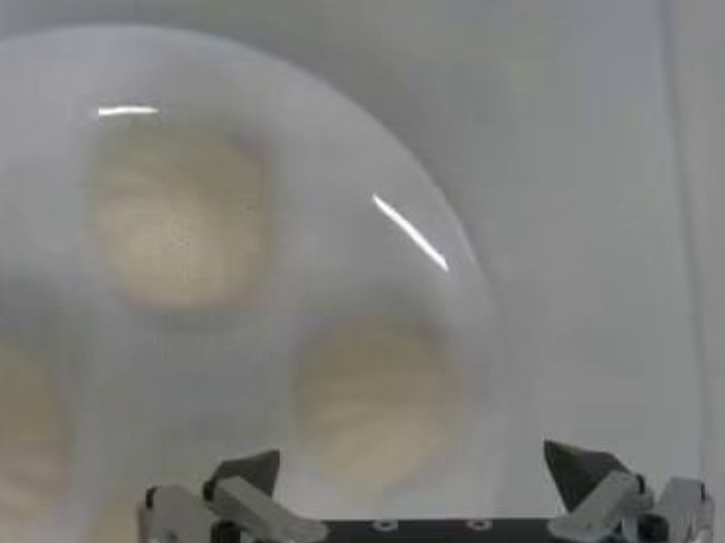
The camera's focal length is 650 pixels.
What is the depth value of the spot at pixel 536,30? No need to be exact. 16 in or so.
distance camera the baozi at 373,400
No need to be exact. I'd say 13 in.
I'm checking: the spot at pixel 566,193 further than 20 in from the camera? No
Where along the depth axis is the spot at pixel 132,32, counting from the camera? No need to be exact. Maybe 11 in.
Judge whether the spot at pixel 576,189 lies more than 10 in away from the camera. Yes
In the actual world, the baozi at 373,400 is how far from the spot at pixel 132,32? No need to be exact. I get 8 in.
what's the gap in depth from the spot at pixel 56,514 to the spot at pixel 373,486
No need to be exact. It's 2 in deeper.
